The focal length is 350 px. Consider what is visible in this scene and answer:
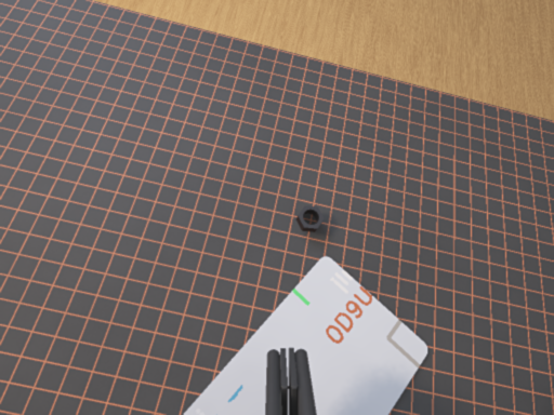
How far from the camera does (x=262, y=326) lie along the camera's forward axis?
0.132 meters

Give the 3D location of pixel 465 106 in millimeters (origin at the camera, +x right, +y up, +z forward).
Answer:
(100, 53, 187)

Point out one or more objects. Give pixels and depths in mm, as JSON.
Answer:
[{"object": "nut", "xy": [313, 212], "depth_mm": 150}, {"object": "card", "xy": [338, 345], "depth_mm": 133}]

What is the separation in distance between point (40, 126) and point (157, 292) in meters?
0.088

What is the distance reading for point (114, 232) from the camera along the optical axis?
0.454 feet

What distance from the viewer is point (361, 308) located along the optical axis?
5.49 inches

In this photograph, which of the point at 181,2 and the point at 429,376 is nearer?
the point at 429,376

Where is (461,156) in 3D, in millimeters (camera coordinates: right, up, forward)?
(91, 25, 175)

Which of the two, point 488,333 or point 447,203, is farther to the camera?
point 447,203

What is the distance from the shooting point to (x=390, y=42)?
1385mm

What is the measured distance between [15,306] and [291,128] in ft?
0.426

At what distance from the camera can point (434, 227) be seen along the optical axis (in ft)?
0.518

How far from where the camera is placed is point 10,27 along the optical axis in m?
0.167

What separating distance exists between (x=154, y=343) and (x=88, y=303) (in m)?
0.028

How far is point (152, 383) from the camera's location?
0.121 m

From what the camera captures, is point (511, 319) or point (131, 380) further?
point (511, 319)

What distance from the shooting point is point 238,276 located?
0.139 meters

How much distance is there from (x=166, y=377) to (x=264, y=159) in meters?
0.094
